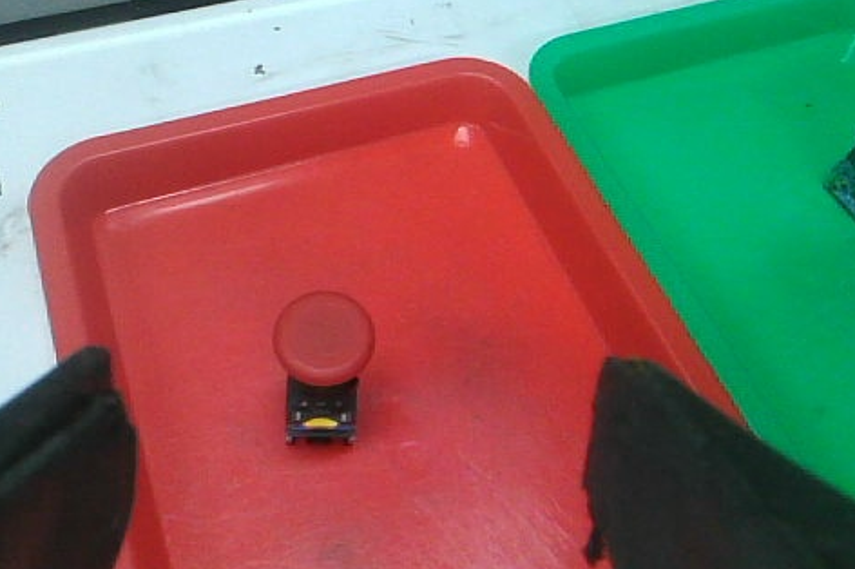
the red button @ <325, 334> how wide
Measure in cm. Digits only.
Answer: 3.7
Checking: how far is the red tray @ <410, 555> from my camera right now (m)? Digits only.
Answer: 0.357
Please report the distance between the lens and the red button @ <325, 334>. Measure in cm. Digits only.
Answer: 33.0
